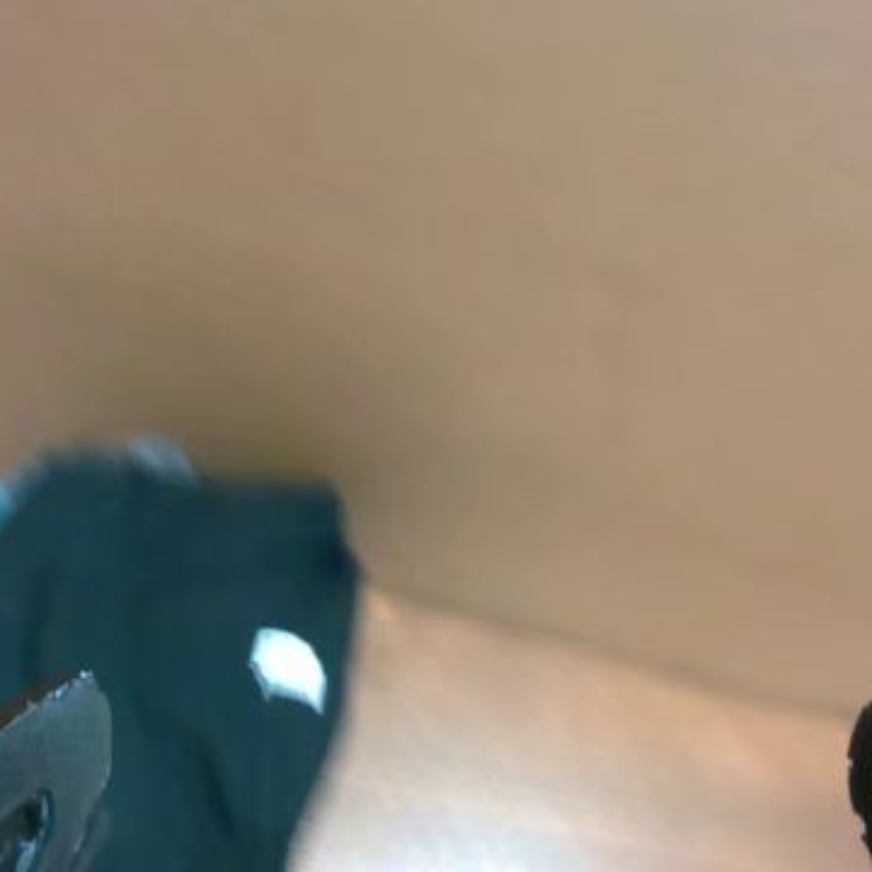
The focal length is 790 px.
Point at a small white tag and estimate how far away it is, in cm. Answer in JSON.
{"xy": [284, 664], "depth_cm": 43.8}
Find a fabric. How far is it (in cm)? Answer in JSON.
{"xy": [139, 570], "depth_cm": 45.1}
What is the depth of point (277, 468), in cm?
54.6
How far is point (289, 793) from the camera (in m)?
0.403
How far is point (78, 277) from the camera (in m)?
0.439
